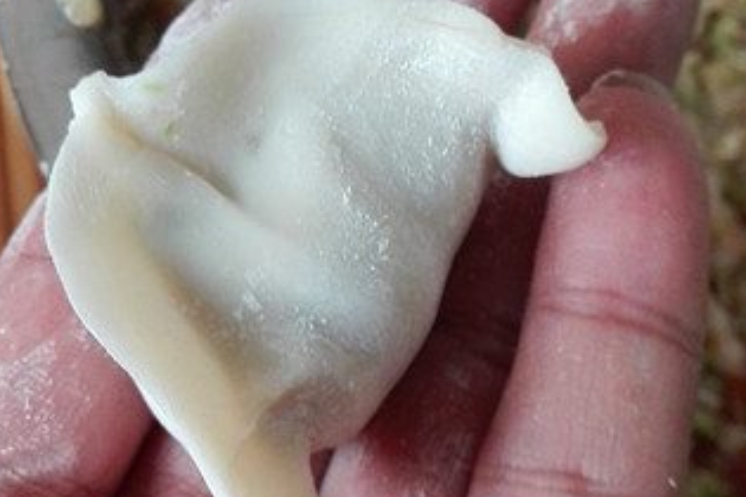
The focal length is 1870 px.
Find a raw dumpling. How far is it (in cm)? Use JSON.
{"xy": [290, 218], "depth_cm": 20.5}
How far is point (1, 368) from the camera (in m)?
0.220
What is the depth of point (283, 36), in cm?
21.1
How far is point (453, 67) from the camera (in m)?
0.206
